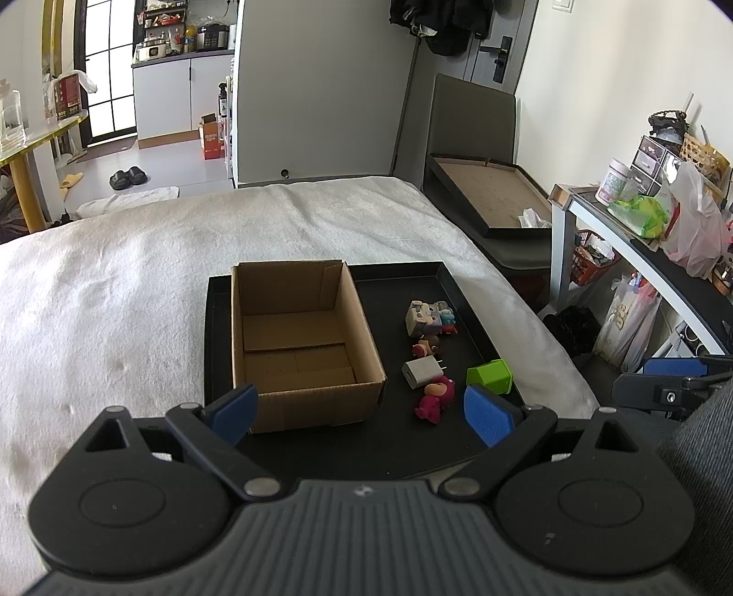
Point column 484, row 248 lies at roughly 724 millimetres from the camera.
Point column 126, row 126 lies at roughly 2172 millimetres from the camera.
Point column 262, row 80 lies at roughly 1239 millimetres from the camera.
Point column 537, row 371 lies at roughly 455 millimetres from the camera.
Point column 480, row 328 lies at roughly 475 millimetres from the camera.
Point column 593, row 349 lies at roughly 711 millimetres from the camera.
